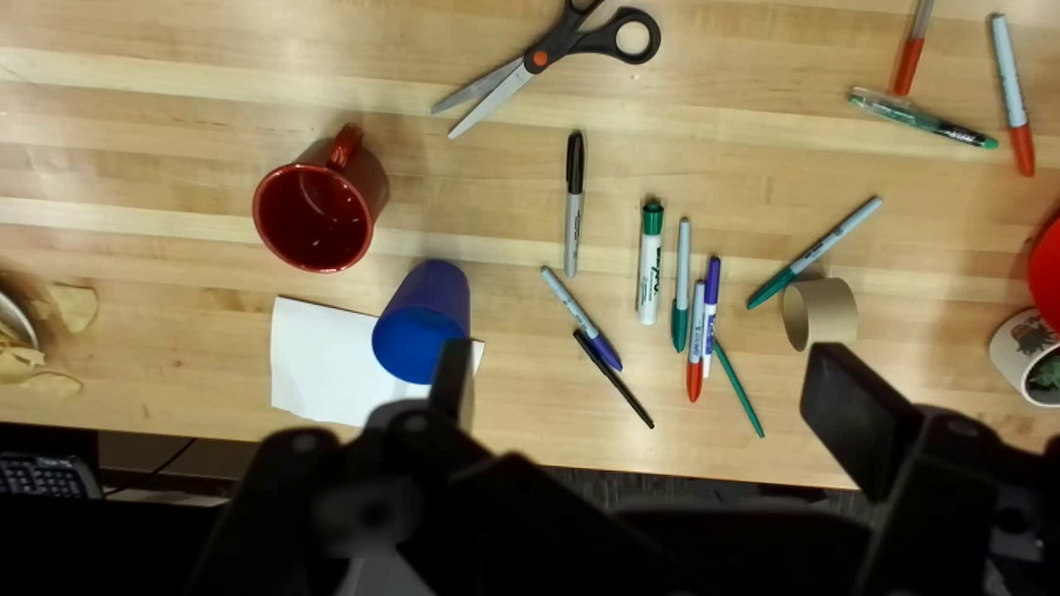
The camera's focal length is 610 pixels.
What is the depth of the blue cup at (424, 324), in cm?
55.6
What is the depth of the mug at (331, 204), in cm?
48.6
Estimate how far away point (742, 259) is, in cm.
55.4
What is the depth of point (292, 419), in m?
0.67
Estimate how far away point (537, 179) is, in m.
0.52
